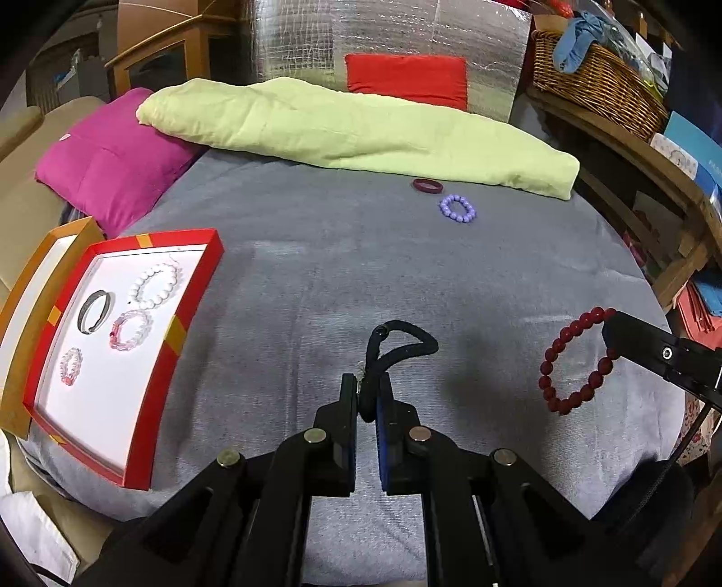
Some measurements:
Is point (410, 455) more in the foreground than point (369, 487)? yes
Distance between point (337, 457) and point (187, 317) please 21.2 cm
what's the real distance point (410, 455) to point (406, 544) 13.7 cm
How much distance separates the camera from point (337, 457)? 7.5 cm
Calculate the distance from point (369, 487) to point (474, 292). 20.7 cm
which is nearer, point (177, 134) or point (474, 292) point (474, 292)
Along the viewing direction, how far away is point (187, 317)? 21.9 cm
